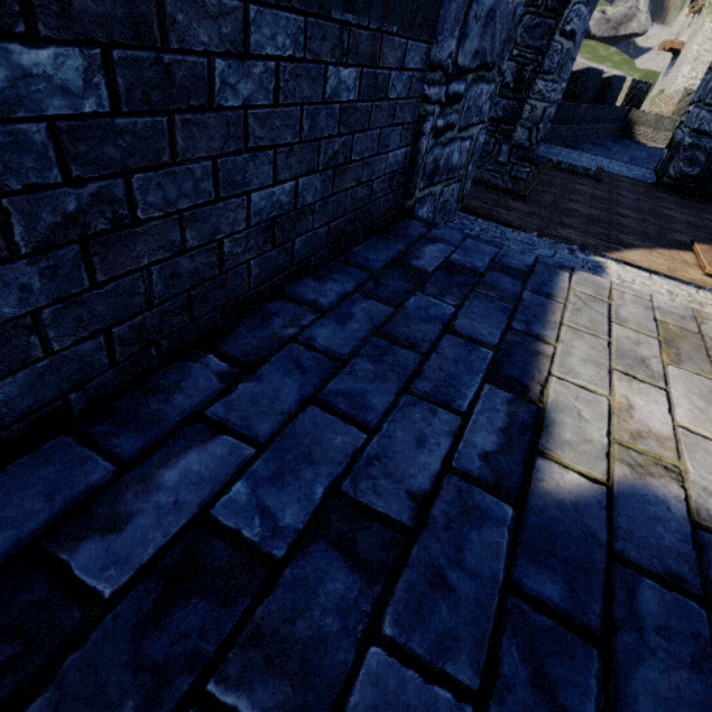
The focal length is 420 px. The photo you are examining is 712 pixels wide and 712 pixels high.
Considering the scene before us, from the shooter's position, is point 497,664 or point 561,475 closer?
point 497,664

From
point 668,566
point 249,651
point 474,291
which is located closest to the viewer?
point 249,651

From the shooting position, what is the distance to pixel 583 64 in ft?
198

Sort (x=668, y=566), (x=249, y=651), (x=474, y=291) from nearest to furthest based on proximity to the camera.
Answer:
(x=249, y=651), (x=668, y=566), (x=474, y=291)

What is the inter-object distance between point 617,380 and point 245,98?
6.50ft

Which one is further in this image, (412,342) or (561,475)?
(412,342)

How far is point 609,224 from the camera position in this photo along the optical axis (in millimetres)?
5545

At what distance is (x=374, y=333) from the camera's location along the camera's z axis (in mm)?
1918

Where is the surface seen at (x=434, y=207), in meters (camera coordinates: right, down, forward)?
(0.77, -1.43, 3.91)

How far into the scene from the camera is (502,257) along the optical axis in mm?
2884

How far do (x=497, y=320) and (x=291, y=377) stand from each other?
46.9 inches

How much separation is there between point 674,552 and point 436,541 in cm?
76

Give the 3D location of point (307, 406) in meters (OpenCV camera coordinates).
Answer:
(-0.17, 0.18, 1.54)

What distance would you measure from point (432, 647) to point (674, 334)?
2373 millimetres

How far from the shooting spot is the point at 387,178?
275 cm

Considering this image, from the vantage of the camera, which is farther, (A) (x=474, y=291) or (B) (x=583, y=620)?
(A) (x=474, y=291)

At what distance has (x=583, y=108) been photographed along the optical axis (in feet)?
37.7

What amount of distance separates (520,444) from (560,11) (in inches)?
405

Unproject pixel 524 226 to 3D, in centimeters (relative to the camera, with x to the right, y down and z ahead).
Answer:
(208, -160, 492)

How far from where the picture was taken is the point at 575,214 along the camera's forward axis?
18.7 feet

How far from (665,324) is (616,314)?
354 mm

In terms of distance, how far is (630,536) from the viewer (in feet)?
4.22

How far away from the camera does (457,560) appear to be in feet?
3.80
